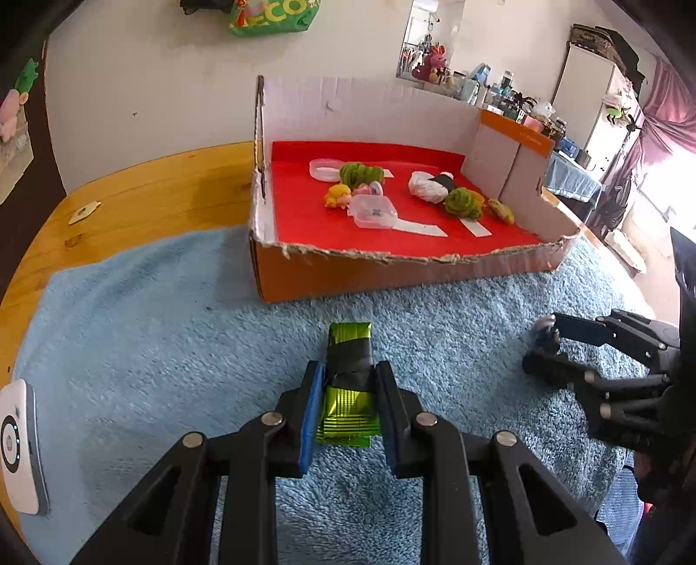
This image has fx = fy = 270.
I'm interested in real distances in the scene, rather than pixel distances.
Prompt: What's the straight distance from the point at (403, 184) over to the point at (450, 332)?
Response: 187 mm

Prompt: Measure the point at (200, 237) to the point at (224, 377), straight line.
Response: 117 mm

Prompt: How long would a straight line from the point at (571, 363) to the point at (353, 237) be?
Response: 171 mm

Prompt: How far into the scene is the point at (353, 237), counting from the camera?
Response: 189 mm

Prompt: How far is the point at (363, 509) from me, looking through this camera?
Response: 89 mm

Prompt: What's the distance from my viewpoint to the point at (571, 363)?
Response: 115 mm

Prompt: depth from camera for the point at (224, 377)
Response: 119 mm

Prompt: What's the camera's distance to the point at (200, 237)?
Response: 177 mm

